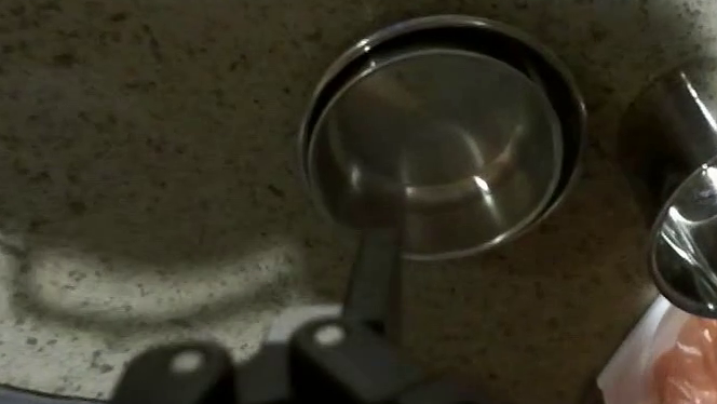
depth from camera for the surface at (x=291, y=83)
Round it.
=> Approx. 0.37 m
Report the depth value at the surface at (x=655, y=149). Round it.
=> Approx. 0.34 m
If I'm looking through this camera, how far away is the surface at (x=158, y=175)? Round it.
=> Approx. 0.40 m
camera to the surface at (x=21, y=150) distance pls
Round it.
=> Approx. 0.39 m
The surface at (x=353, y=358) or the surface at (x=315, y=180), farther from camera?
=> The surface at (x=315, y=180)
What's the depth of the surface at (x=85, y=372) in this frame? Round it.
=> Approx. 0.49 m
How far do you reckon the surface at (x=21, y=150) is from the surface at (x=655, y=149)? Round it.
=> Approx. 0.29 m
